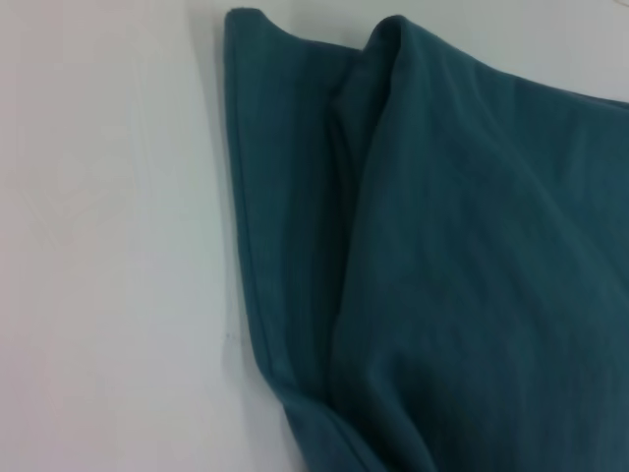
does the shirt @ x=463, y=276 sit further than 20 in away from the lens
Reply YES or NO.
NO.
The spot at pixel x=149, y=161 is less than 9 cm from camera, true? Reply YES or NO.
NO.
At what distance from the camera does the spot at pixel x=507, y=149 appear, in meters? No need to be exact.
0.25 m.
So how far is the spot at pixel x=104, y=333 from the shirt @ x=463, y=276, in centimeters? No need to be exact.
12 cm.
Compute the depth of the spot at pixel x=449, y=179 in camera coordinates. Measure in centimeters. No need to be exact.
23 cm.
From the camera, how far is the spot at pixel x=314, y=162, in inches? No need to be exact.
9 in.
